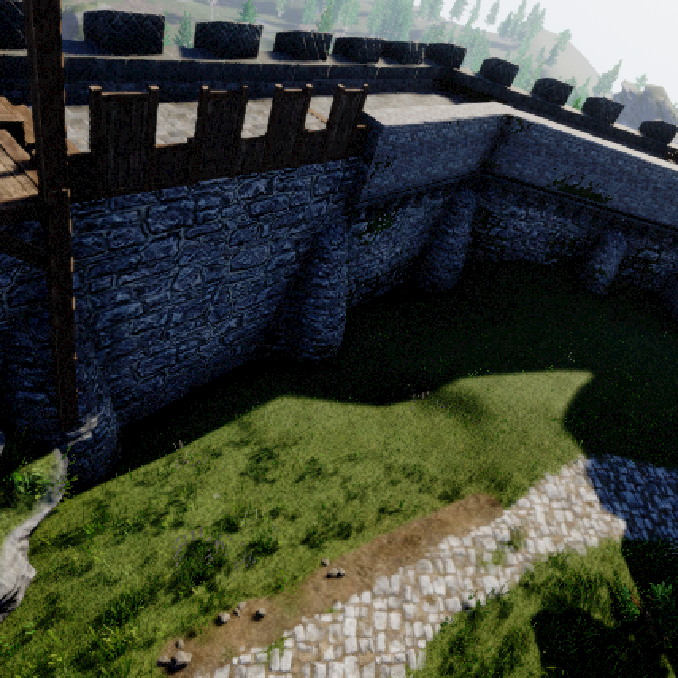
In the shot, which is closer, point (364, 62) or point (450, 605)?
point (450, 605)

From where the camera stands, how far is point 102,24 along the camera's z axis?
11869 mm

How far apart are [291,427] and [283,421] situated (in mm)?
312

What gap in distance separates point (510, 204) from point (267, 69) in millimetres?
12869

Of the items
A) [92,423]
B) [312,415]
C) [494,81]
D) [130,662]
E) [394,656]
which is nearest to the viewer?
[130,662]

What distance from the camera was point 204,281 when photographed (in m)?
14.2

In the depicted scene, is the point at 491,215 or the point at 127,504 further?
the point at 491,215

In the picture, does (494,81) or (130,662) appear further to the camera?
(494,81)

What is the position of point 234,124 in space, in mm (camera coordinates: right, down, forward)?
(-2264, -4766, 11089)

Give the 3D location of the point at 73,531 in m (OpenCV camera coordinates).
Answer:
(-5.71, 4.11, 12.57)

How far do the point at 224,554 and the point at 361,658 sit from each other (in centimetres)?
379

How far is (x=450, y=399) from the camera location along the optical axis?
18136 mm

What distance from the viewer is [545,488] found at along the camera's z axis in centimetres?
1509

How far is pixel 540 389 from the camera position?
18.5m

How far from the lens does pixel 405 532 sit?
1376 centimetres

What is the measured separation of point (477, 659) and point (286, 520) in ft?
17.6

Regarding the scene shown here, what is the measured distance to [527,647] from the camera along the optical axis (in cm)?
1175

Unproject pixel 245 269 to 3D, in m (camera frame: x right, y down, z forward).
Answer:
(-2.63, -2.11, 15.04)

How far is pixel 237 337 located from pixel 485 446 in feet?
28.9

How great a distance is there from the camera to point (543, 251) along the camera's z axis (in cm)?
2443

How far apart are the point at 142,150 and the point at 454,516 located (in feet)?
38.6

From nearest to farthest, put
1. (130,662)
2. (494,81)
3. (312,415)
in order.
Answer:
(130,662), (312,415), (494,81)

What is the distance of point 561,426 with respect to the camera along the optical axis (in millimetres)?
17097
